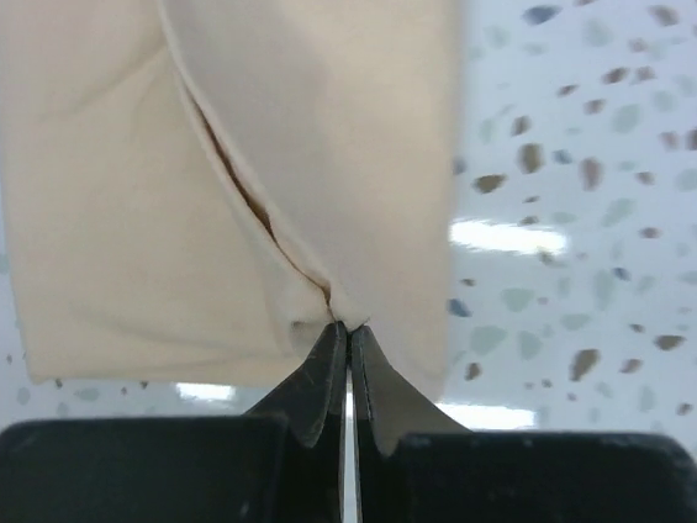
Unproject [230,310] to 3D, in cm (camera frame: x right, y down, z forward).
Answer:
(-7.0, 2.9, 28.9)

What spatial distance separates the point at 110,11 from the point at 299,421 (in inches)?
11.18

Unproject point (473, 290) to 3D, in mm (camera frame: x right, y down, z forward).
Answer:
(80, 19, 309)

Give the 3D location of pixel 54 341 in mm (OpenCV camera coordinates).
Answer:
(-181, 49, 297)

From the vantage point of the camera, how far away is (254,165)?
0.928 feet

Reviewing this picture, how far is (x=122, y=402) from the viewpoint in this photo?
310mm

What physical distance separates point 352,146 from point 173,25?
0.12 meters

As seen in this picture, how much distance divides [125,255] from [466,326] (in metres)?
0.21

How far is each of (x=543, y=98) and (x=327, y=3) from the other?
14.5 centimetres

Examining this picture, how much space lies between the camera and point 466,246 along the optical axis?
309mm

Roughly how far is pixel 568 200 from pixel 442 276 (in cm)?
9.6

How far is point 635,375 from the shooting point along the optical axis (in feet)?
1.03

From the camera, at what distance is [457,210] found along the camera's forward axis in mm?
308

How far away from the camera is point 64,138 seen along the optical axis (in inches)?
11.13

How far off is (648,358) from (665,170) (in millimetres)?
123

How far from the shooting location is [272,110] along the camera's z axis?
285 mm

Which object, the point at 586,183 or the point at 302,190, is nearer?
the point at 302,190

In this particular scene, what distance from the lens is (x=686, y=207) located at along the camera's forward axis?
1.023 ft

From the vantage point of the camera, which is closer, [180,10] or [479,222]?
[180,10]

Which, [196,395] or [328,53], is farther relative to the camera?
[196,395]

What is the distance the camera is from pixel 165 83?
27.9 centimetres
